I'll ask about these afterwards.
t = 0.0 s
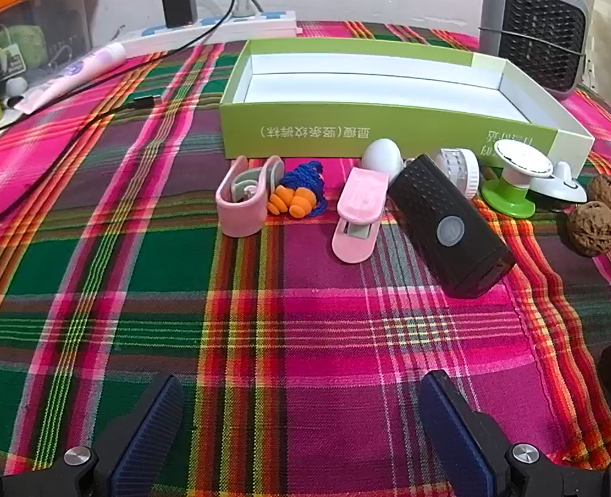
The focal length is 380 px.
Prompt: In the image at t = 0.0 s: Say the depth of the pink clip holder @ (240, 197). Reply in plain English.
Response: Somewhere near 6.8 inches.

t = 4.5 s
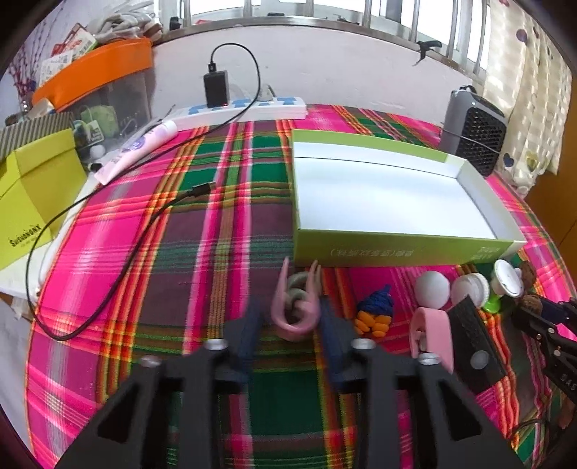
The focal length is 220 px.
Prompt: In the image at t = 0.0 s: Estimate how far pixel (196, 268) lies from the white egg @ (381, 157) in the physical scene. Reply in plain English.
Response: They're about 4.0 inches apart.

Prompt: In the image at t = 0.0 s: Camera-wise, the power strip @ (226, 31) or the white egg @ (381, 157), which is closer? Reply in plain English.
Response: Pretty sure it's the white egg.

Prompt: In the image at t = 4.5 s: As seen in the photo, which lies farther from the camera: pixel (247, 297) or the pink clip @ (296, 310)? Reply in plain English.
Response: Probably pixel (247, 297).

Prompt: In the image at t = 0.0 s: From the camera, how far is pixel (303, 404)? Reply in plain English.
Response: It's 4.5 inches away.

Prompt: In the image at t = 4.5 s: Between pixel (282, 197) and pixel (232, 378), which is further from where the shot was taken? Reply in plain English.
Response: Pixel (282, 197) is further away.

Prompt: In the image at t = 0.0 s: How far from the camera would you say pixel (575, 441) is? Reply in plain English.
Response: The depth is 3.8 inches.

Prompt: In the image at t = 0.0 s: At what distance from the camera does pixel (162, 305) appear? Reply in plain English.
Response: Somewhere near 5.6 inches.

